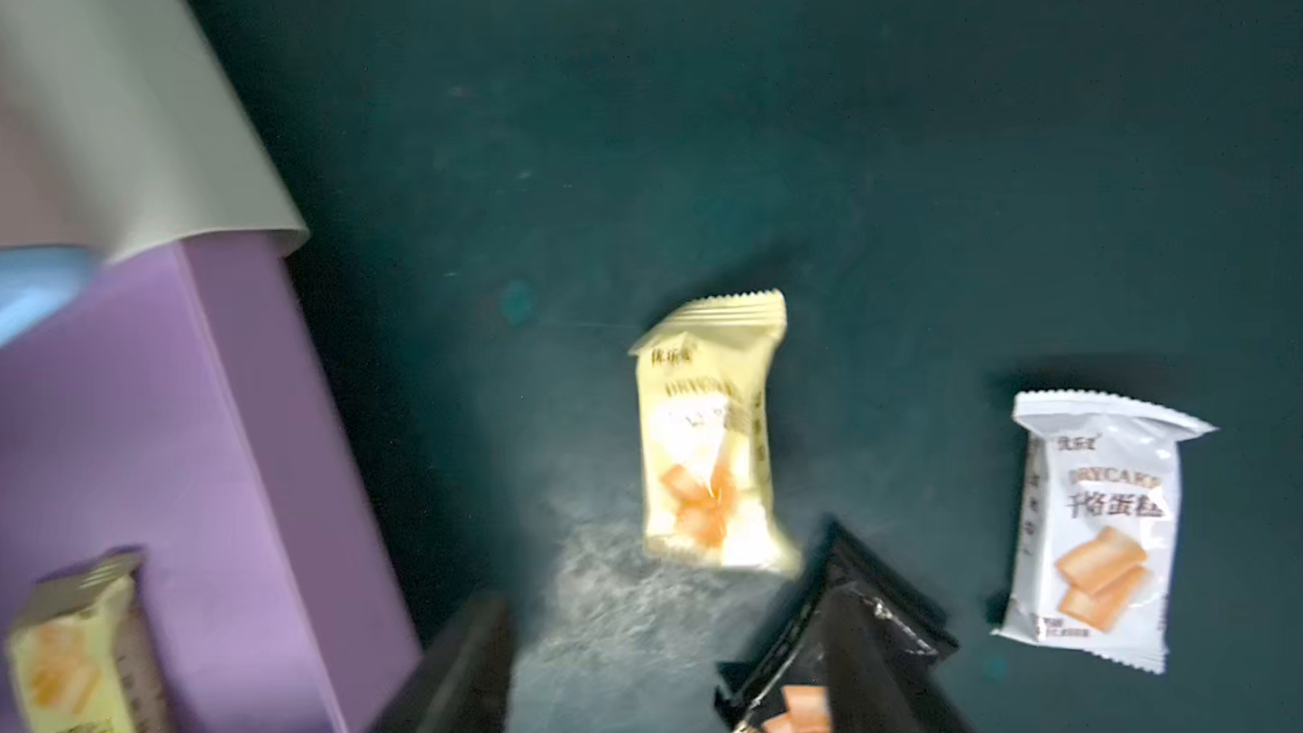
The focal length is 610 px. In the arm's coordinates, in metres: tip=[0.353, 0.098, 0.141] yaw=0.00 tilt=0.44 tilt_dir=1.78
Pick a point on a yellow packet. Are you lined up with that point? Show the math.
Yellow packet: at (703, 356)
Going straight down, the gripper lands at: (682, 464)
Gap right in the image ≈ 0.006 m
Gap up in the image ≈ 0.031 m
Image right, in the arm's axes = (cos(yaw), sin(yaw)) = (cos(0.00), sin(0.00)) = (1.000, 0.000)
Image up, in the arm's axes = (-sin(yaw), cos(yaw)) = (0.000, 1.000)
Move = gap right · image right + gap up · image up = 0.006 · (1.000, 0.000) + 0.031 · (0.000, 1.000) = (0.006, 0.031) m
New position = tip + move = (0.353, 0.098) + (0.006, 0.031) = (0.359, 0.129) m
Distance to move = √(0.006² + 0.031²) = 0.032 m
Lined up (within 0.02 m)? 0.032 ≥ 0.02, so no
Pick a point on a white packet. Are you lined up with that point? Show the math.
White packet: at (1100, 514)
Going straight down, the gripper lands at: (682, 464)
Gap right in the image ≈ 0.139 m
Gap up in the image ≈ -0.019 m
Image right, in the arm's axes = (cos(yaw), sin(yaw)) = (cos(0.00), sin(0.00)) = (1.000, 0.000)
Image up, in the arm's axes = (-sin(yaw), cos(yaw)) = (0.000, 1.000)
Move = gap right · image right + gap up · image up = 0.139 · (1.000, 0.000) + (-0.019) · (0.000, 1.000) = (0.139, -0.019) m
New position = tip + move = (0.353, 0.098) + (0.139, -0.019) = (0.492, 0.079) m
Distance to move = √(0.139² + (-0.019)²) = 0.140 m
Lined up (within 0.02 m)? 0.140 ≥ 0.02, so no
